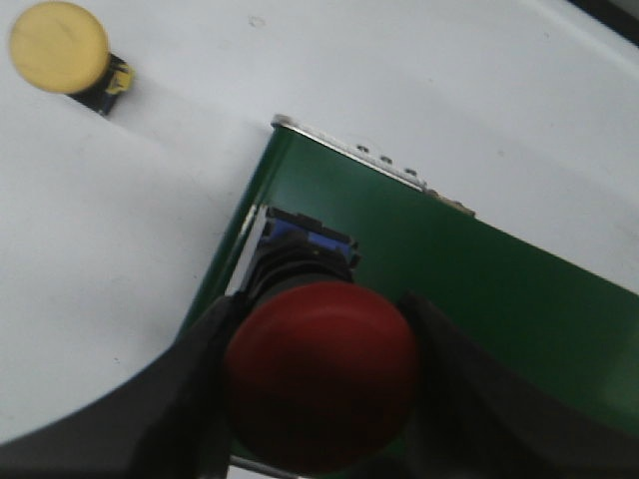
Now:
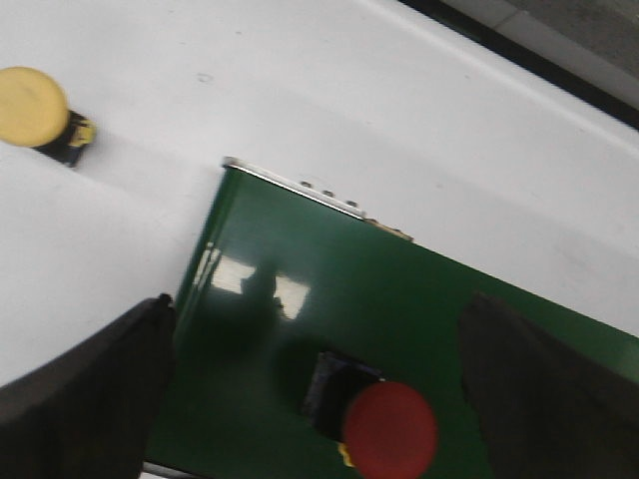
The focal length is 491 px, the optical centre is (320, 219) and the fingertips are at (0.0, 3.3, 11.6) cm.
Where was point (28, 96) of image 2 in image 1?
[66, 36]
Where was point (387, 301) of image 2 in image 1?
[443, 280]
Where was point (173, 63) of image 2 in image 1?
[222, 3]
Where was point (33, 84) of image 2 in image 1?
[73, 22]
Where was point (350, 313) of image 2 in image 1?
[403, 290]
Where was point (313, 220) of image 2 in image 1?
[368, 188]
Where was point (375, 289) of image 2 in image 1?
[431, 266]
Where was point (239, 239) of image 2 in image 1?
[284, 203]
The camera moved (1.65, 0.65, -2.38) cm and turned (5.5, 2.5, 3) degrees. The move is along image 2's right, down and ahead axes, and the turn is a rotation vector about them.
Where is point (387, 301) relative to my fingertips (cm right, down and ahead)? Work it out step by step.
In image 1: (443, 280)
Lens distortion: small
With the camera's turn undone = (443, 280) rotated by (-5.5, -2.5, -3) degrees = (427, 322)
Parallax in x = 427 − 387 = 40 px
Pixels from centre = 427 − 320 = 107 px
Depth = (focal length × move right − pixels from centre × move ahead) ÷ parallax = (491 × 1.65 − 107 × (-2.38)) ÷ 40 = (810.15 − (-254.66)) ÷ 40 = 1064.81 ÷ 40 = 26.6 cm
Right of the camera = (x − centre x) × depth ÷ focal length = (387 − 320) × 26.6 ÷ 491 = 3.6 cm
Down from the camera = (y − centre y) × depth ÷ focal length = (301 − 219) × 26.6 ÷ 491 = 4.4 cm
Offset = (right, down, depth) − fingertips = (3.6, 4.4, 26.6) − (0.0, 3.3, 11.6) = (3.6, 1.1, 15.0) cm
Between the fingers? no
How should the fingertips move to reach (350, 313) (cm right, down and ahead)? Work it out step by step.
In image 1: (403, 290)
Lens distortion: small
With the camera's turn undone = (403, 290) rotated by (-5.5, -2.5, -3) degrees = (387, 334)
Parallax in x = 387 − 350 = 37 px
Pixels from centre = 387 − 320 = 67 px
Depth = (focal length × move right − pixels from centre × move ahead) ÷ parallax = (491 × 1.65 − 67 × (-2.38)) ÷ 37 = (810.15 − (-159.46)) ÷ 37 = 969.61 ÷ 37 = 26.2 cm
Right of the camera = (x − centre x) × depth ÷ focal length = (350 − 320) × 26.2 ÷ 491 = 1.6 cm
Down from the camera = (y − centre y) × depth ÷ focal length = (313 − 219) × 26.2 ÷ 491 = 5.0 cm
Offset = (right, down, depth) − fingertips = (1.6, 5.0, 26.2) − (0.0, 3.3, 11.6) = (1.6, 1.7, 14.6) cm
Between the fingers? no
